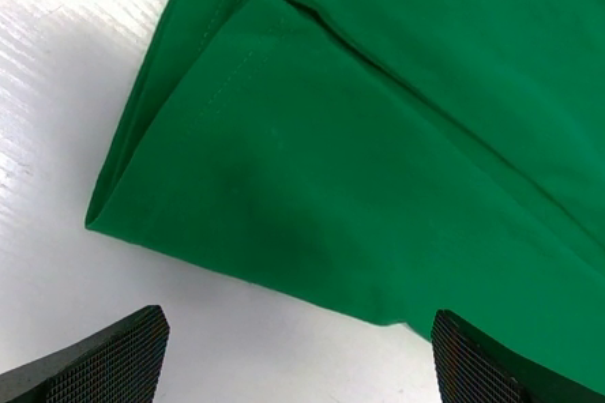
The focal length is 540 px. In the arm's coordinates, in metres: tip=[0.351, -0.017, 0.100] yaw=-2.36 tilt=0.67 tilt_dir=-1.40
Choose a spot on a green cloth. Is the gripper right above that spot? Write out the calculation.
Green cloth: at (390, 121)
Going straight down, the gripper lands at: (216, 228)
Offset right in the picture ≈ 0.082 m
Offset up in the picture ≈ 0.041 m
Picture right, in the arm's axes = (cos(yaw), sin(yaw)) = (cos(-2.36), sin(-2.36)) = (-0.710, -0.704)
Picture up, in the arm's axes = (-sin(yaw), cos(yaw)) = (0.704, -0.710)
Move = offset right × picture right + offset up × picture up = 0.082 × (-0.710, -0.704) + 0.041 × (0.704, -0.710) = (-0.029, -0.087) m
Goal = tip + move = (0.351, -0.017) + (-0.029, -0.087) = (0.322, -0.104) m
Length of the move = √((-0.029)² + (-0.087)²) = 0.092 m
Lined up (within 0.02 m)? 0.092 ≥ 0.02, so no
